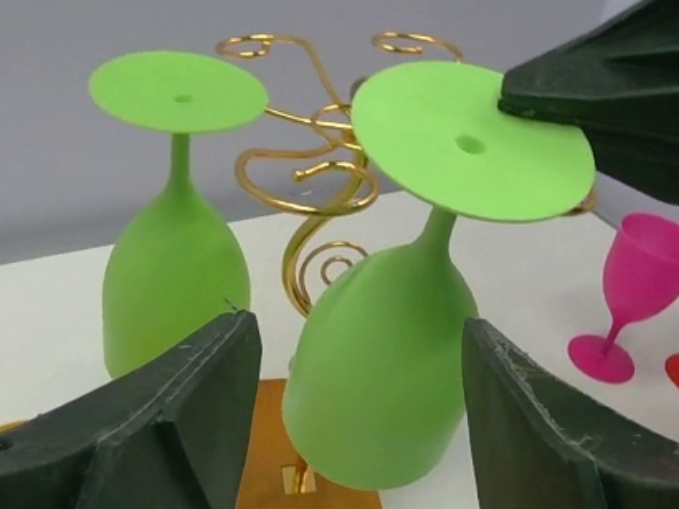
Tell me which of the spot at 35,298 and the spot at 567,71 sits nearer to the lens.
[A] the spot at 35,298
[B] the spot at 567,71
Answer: [B] the spot at 567,71
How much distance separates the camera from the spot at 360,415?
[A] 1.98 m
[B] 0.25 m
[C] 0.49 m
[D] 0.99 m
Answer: [B] 0.25 m
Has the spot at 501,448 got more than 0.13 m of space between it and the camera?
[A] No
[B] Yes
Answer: [A] No
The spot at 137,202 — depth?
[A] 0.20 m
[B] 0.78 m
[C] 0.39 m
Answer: [B] 0.78 m
